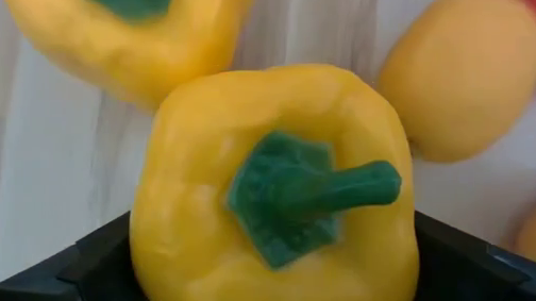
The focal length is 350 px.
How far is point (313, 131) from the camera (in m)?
0.077
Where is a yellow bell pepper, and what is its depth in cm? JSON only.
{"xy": [274, 208], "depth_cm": 7.0}
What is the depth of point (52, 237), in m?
0.163
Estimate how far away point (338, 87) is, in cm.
7.8
